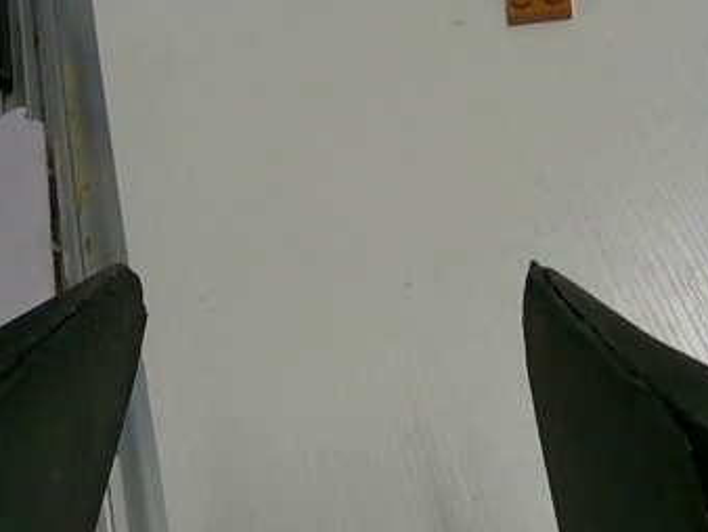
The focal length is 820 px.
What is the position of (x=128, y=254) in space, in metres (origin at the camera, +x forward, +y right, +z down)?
(0.431, -0.117, -0.007)

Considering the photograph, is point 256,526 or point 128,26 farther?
point 128,26

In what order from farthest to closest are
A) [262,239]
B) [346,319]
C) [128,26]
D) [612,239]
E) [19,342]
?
[128,26], [262,239], [346,319], [612,239], [19,342]

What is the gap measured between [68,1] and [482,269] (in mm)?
331

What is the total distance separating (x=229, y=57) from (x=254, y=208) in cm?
9.8

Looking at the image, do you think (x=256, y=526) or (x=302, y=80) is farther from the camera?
(x=302, y=80)

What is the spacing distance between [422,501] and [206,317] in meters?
0.14

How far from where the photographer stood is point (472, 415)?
0.35m

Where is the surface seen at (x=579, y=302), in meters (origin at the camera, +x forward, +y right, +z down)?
(0.125, 0.034, 0.005)

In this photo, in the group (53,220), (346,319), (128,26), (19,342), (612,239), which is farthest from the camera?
(128,26)

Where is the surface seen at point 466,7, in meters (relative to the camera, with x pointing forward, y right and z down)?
(0.423, 0.059, -0.137)

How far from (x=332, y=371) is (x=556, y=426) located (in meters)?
0.25

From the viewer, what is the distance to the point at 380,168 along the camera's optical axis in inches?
15.92

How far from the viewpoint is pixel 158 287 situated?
1.372 ft

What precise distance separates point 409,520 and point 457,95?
20.1 cm

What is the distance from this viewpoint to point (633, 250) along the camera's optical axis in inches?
13.96

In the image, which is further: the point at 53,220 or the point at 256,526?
the point at 53,220

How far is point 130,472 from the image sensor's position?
388mm

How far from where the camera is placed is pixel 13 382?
97 mm

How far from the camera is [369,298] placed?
38.3 centimetres

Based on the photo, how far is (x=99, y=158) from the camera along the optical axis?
462 millimetres

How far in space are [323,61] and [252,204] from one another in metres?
0.09

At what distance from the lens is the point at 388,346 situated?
0.37 m
